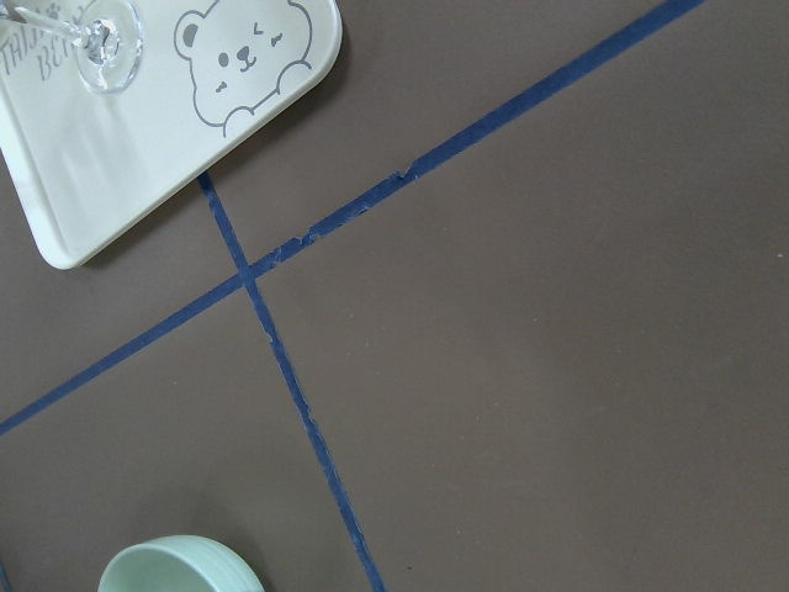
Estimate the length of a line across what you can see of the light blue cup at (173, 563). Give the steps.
True size ~ 9.3 cm
Endpoints: (110, 563), (244, 563)
Apparent size = 244 - 110 = 134 px
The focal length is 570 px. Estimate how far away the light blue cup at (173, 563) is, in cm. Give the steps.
Depth = focal length * true size / apparent size = 570 * 9.3 / 134 = 39.6 cm
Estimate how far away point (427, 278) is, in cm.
33.1
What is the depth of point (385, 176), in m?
0.336
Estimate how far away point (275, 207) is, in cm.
37.2
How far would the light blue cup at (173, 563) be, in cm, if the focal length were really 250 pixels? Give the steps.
Depth = focal length * true size / apparent size = 250 * 9.3 / 134 = 17.4 cm
